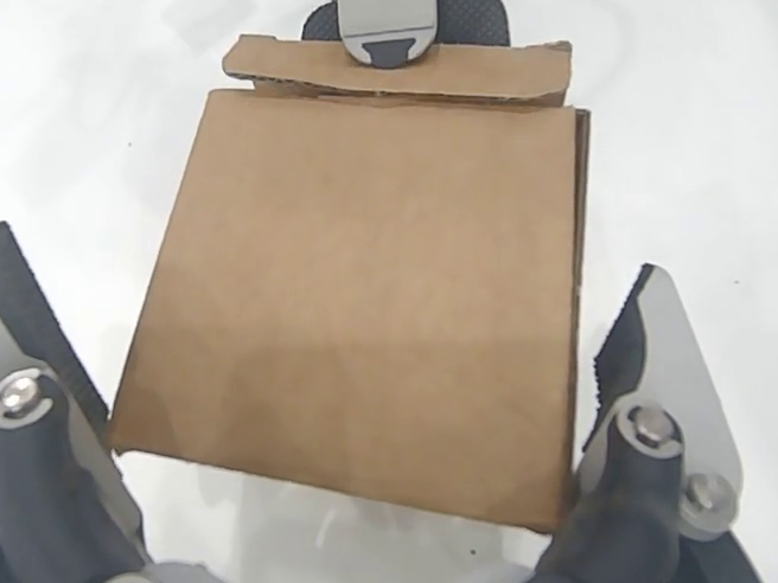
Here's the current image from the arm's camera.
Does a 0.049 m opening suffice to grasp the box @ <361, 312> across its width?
no
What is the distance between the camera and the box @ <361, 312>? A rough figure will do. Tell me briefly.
The box @ <361, 312> is at a depth of 0.10 m.
